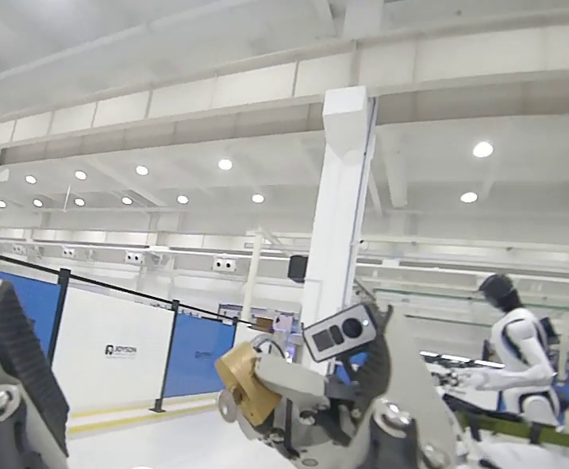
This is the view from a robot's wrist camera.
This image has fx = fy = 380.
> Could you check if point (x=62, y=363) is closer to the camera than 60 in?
No.
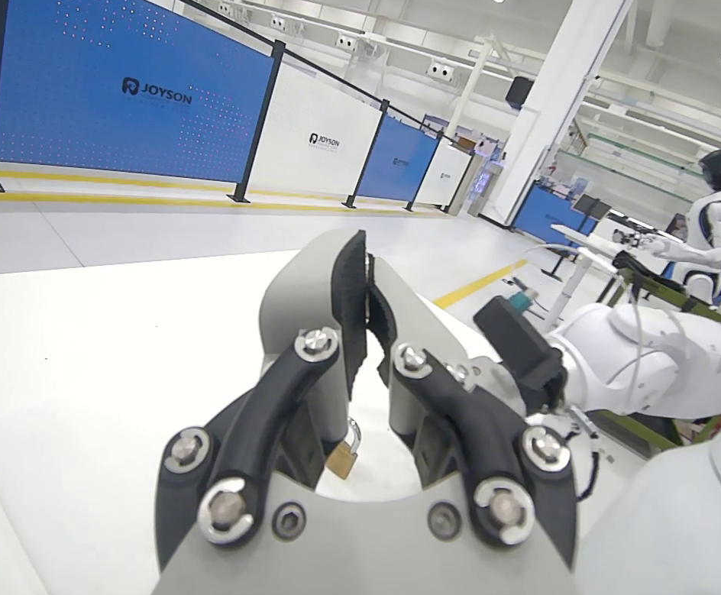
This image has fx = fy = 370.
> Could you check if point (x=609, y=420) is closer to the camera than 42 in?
No.
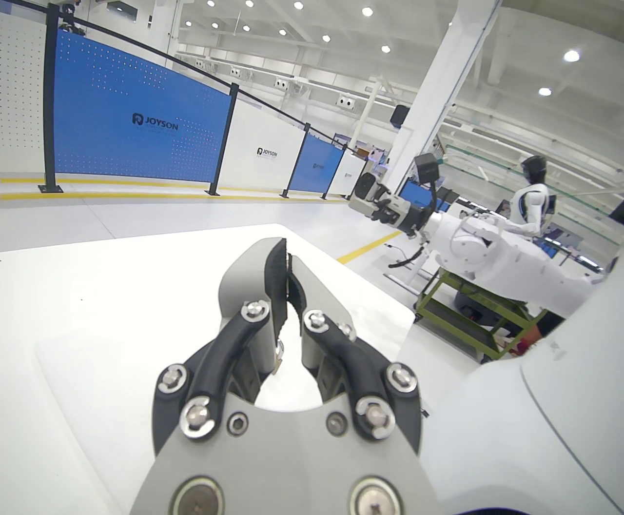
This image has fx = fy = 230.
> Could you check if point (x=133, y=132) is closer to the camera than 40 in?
No.
